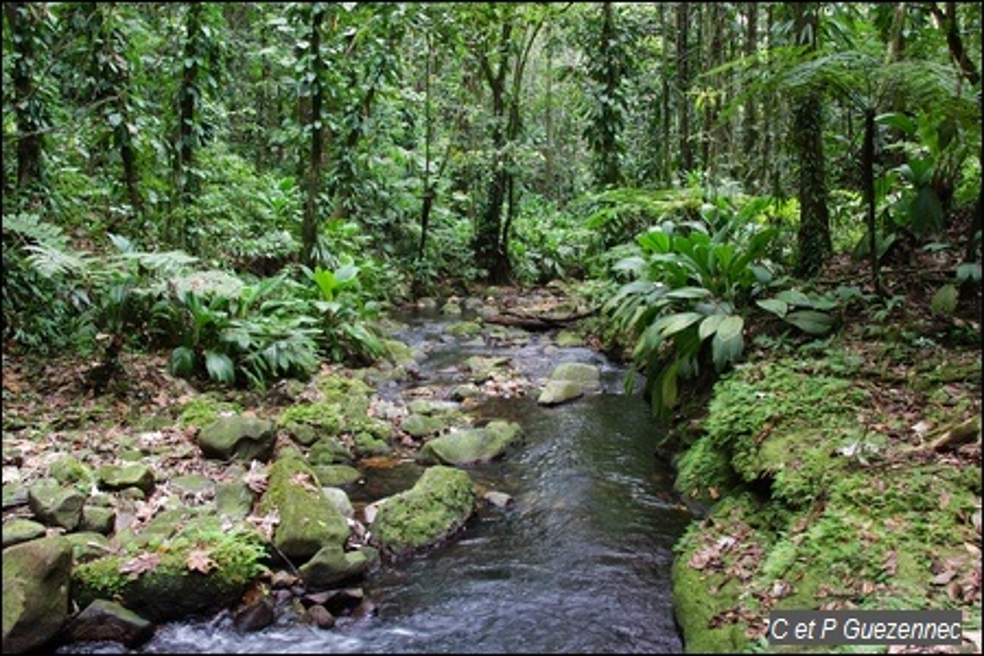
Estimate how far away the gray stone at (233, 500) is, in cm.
480.7
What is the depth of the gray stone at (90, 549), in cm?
402.7
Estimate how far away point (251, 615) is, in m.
3.78
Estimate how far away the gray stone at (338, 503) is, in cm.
509.0
